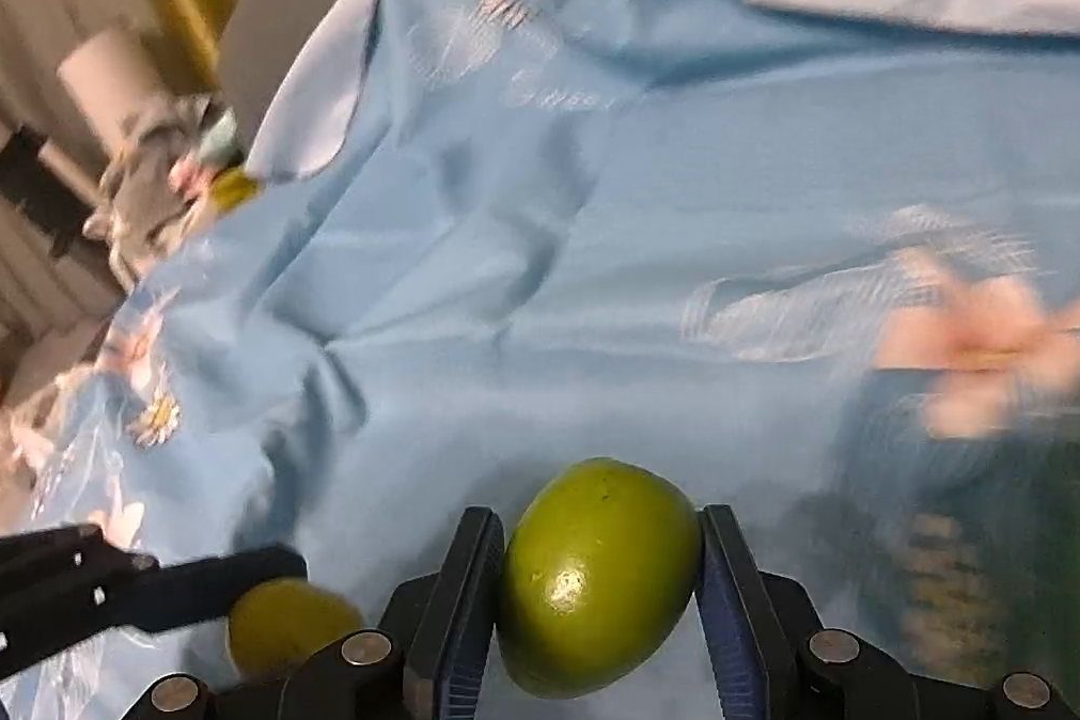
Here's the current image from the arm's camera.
If the camera stays put, does the light blue floral cloth at column 824, row 271 need to go right or left to end up horizontally centred?

Left.

Is the yellow-green fruit at column 604, row 556 farther from the camera than the light blue floral cloth at column 824, row 271? Answer farther if so, closer if not.

Closer.

Compared with 8 cm, is the yellow-green fruit at column 604, row 556 wider?

No.

